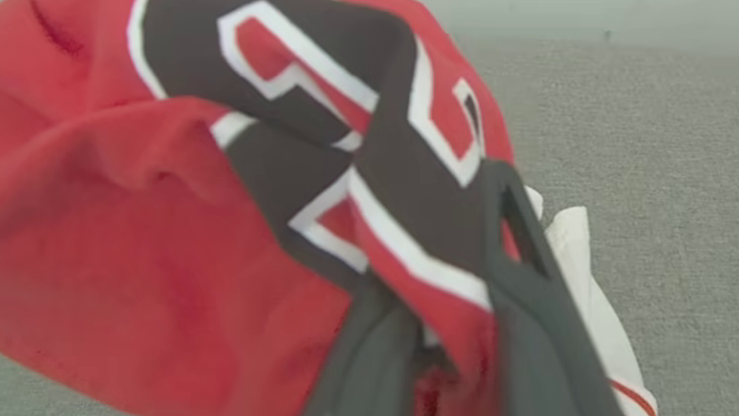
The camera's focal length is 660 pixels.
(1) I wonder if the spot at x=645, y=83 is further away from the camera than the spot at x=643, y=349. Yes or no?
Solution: yes
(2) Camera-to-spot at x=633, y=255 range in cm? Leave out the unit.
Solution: 28.9
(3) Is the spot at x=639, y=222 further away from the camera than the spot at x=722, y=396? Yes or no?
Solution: yes
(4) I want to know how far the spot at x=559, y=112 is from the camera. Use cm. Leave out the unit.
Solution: 34.2
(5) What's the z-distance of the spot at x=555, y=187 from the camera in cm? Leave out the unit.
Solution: 31.3
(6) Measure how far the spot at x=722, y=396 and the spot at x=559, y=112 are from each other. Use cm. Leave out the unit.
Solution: 16.2
